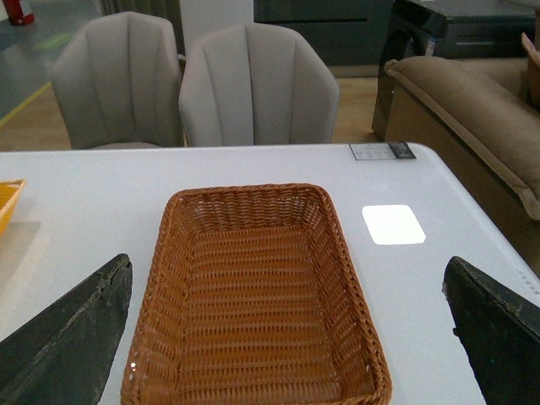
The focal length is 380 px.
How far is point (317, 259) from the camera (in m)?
0.529
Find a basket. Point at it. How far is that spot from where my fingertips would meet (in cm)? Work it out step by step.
Where the fingertips would meet: pixel (286, 266), depth ≈ 10.0 cm
Basket: pixel (253, 315), depth ≈ 46.6 cm
Ahead = object depth − fingertip depth = 46.6 − 10.0 = 36.6 cm
Right of the fingertips ≈ -1.2 cm
Down from the fingertips ≈ 14.3 cm
Distance = √(ahead² + right² + down²) = √(36.6² + (-1.2)² + 14.3²) = 39.3 cm
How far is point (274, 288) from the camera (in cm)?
50.0
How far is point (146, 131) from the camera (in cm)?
144.9
